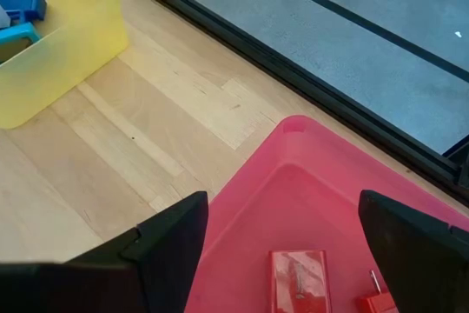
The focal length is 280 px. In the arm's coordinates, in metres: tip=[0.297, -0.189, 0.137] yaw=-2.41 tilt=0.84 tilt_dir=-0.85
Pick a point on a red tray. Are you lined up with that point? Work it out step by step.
Red tray: pixel (284, 205)
Going straight down, the gripper lands at: (274, 253)
Offset right in the picture ≈ 0.012 m
Offset up in the picture ≈ 0.047 m
Picture right, in the arm's axes = (cos(yaw), sin(yaw)) = (cos(-2.41), sin(-2.41)) = (-0.744, -0.668)
Picture up, in the arm's axes = (-sin(yaw), cos(yaw)) = (0.668, -0.744)
Move = offset right · picture right + offset up · picture up = 0.012 · (-0.744, -0.668) + 0.047 · (0.668, -0.744) = (0.022, -0.043) m
Goal = tip + move = (0.297, -0.189) + (0.022, -0.043) = (0.319, -0.232) m
Distance to move = √(0.022² + (-0.043)²) = 0.048 m
Lined up (within 0.02 m)? 0.048 ≥ 0.02, so no
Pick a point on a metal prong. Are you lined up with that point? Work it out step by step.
Metal prong: pixel (373, 275)
Going straight down, the gripper lands at: (274, 253)
Offset right in the picture ≈ 0.084 m
Offset up in the picture ≈ -0.014 m
Picture right, in the arm's axes = (cos(yaw), sin(yaw)) = (cos(-2.41), sin(-2.41)) = (-0.744, -0.668)
Picture up, in the arm's axes = (-sin(yaw), cos(yaw)) = (0.668, -0.744)
Move = offset right · picture right + offset up · picture up = 0.084 · (-0.744, -0.668) + (-0.014) · (0.668, -0.744) = (-0.072, -0.046) m
Goal = tip + move = (0.297, -0.189) + (-0.072, -0.046) = (0.225, -0.235) m
Distance to move = √((-0.072)² + (-0.046)²) = 0.085 m
Lined up (within 0.02 m)? 0.085 ≥ 0.02, so no
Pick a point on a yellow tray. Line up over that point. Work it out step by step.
Yellow tray: pixel (82, 29)
Going straight down, the gripper lands at: (274, 253)
Offset right in the picture ≈ -0.191 m
Offset up in the picture ≈ 0.209 m
Picture right, in the arm's axes = (cos(yaw), sin(yaw)) = (cos(-2.41), sin(-2.41)) = (-0.744, -0.668)
Picture up, in the arm's axes = (-sin(yaw), cos(yaw)) = (0.668, -0.744)
Move = offset right · picture right + offset up · picture up = -0.191 · (-0.744, -0.668) + 0.209 · (0.668, -0.744) = (0.282, -0.028) m
Goal = tip + move = (0.297, -0.189) + (0.282, -0.028) = (0.579, -0.217) m
Distance to move = √(0.282² + (-0.028)²) = 0.283 m
Lined up before moving (within 0.02 m)? 0.283 ≥ 0.02, so no
